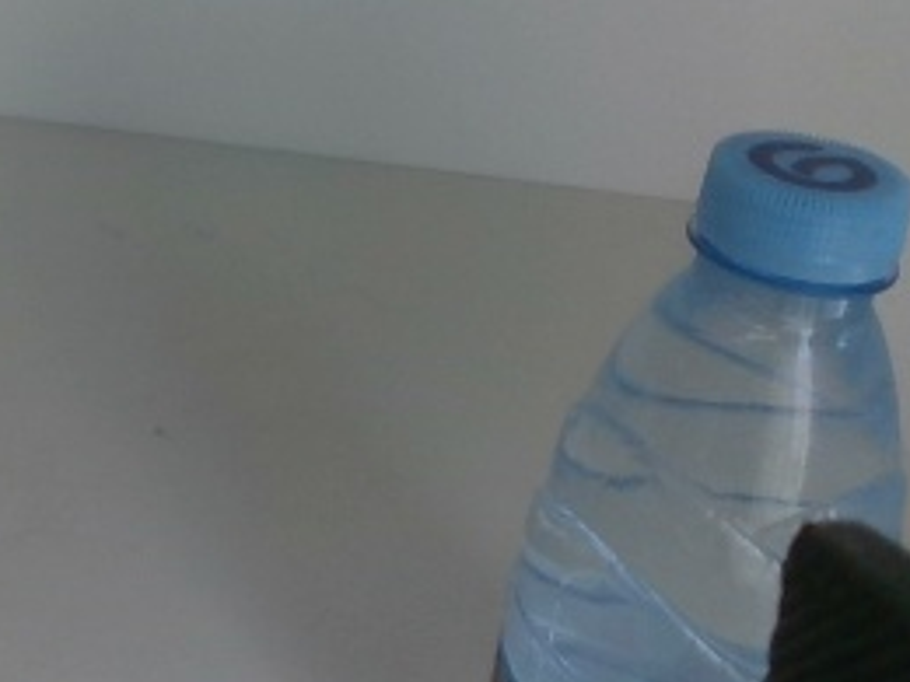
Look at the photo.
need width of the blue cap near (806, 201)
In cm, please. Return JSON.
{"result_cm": 3.0}
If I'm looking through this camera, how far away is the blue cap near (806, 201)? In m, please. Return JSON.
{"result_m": 0.233}
